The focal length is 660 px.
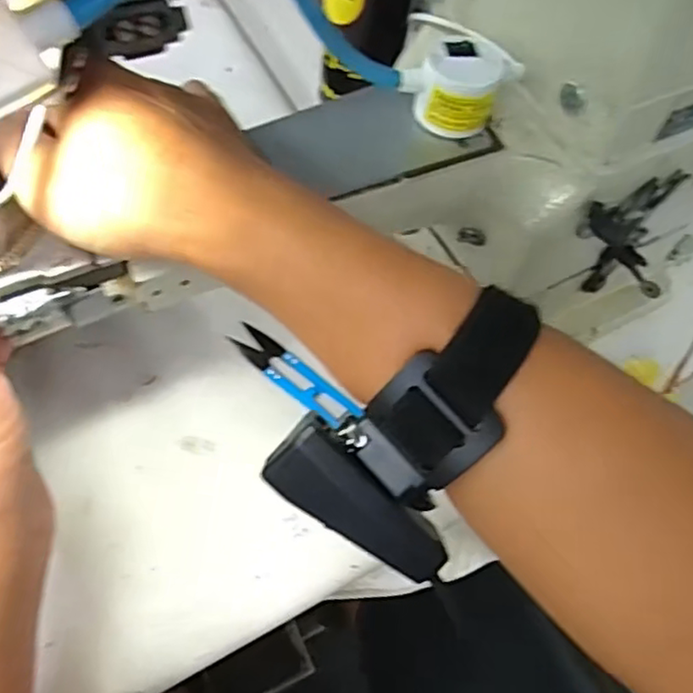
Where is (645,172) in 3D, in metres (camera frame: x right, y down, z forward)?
(0.149, -0.087, 0.332)

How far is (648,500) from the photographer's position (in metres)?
0.19

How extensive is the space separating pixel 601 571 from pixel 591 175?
7.66 inches

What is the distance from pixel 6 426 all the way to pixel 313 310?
4.78 inches

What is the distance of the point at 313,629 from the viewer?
37.73 inches

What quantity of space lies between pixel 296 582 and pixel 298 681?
69.4 cm

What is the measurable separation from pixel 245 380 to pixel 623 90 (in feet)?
0.80

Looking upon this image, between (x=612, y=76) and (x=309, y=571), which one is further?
(x=309, y=571)

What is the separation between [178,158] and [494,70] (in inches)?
6.28

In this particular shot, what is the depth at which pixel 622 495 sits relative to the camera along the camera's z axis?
191mm

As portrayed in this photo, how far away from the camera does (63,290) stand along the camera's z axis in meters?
0.26

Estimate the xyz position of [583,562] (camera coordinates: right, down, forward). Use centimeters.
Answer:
(6.9, 6.4, 19.5)

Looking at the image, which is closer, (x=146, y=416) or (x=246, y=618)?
(x=246, y=618)

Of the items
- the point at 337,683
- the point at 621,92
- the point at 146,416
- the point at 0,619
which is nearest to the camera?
the point at 0,619

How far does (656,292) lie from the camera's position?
0.47 metres

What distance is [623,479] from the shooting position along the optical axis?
7.53 inches

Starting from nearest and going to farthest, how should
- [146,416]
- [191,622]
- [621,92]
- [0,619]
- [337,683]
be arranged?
[0,619]
[621,92]
[191,622]
[146,416]
[337,683]

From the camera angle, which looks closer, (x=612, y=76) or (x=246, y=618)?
(x=612, y=76)

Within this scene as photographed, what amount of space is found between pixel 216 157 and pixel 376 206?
0.324 ft

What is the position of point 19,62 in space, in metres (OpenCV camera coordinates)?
(-0.079, -0.068, 0.159)

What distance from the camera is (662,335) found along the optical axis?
45.3 cm

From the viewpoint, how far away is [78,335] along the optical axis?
1.303ft

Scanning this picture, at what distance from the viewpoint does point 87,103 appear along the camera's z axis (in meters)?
0.23
